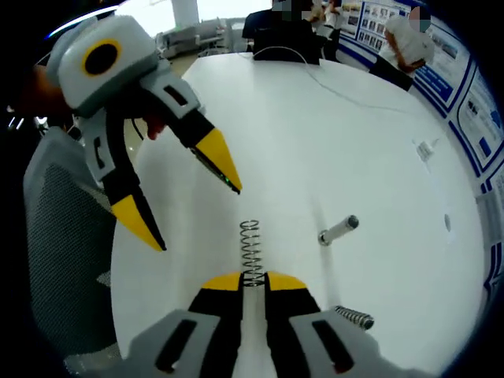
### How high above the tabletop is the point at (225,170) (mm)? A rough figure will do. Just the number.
69

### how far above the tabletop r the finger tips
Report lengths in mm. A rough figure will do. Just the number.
27

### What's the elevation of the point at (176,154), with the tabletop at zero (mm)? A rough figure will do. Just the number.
0

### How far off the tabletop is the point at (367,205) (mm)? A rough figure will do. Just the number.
0

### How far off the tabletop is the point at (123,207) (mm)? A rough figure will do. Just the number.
84

